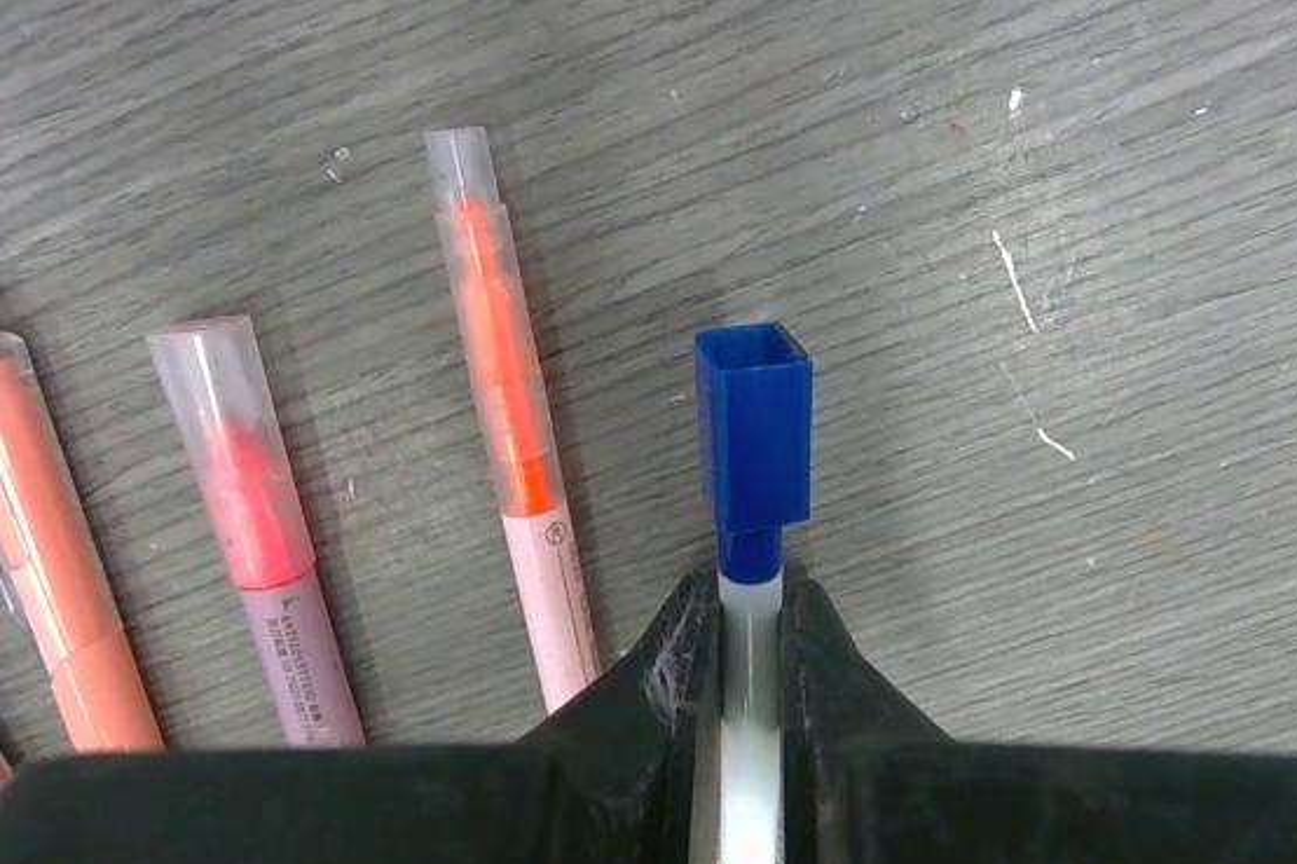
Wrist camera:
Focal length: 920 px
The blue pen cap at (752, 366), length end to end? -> around 3.5 centimeters
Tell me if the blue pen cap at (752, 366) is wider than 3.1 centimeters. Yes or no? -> no
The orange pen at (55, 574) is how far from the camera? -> around 13.6 centimeters
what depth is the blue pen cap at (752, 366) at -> around 11.7 centimeters
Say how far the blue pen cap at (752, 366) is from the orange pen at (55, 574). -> around 11.0 centimeters
